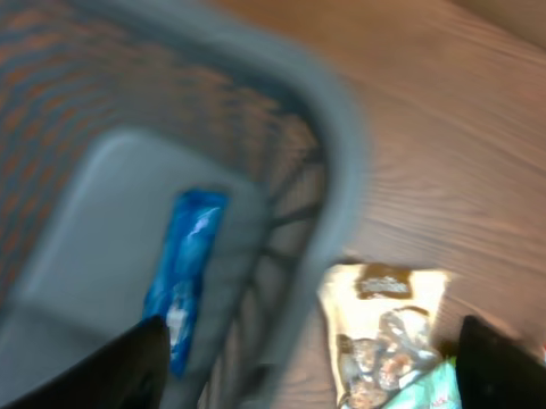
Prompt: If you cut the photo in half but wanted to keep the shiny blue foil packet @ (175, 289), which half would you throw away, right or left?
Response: right

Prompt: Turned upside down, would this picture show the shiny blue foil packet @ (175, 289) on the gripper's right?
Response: yes

